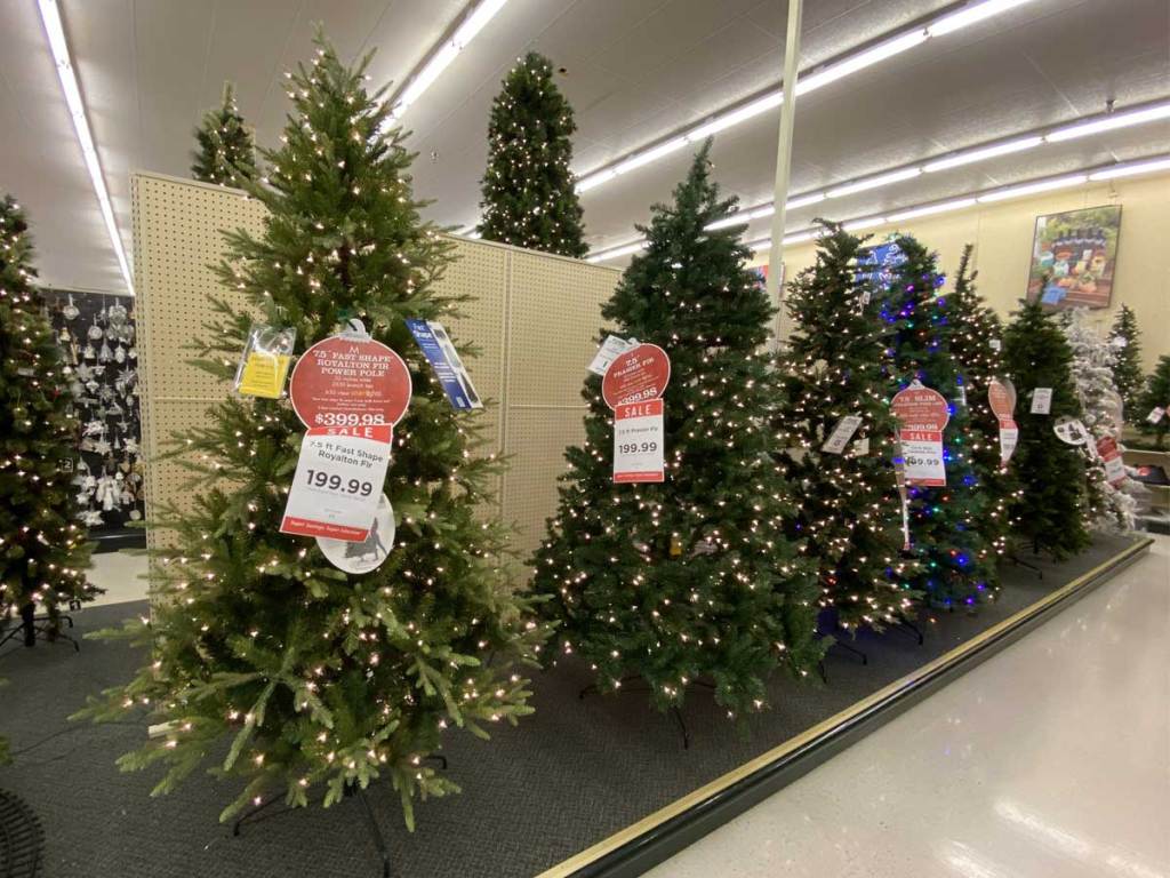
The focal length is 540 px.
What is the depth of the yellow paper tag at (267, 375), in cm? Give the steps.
Opposite edges: (239, 368), (288, 376)
True size ≈ 12.4 cm
Size in the image = √((288 − 239)² + (376 − 368)²) = 50 px
Distance from the camera = focal length × true size ÷ size in the image = 540 × 12.4 ÷ 50 = 133.9 cm
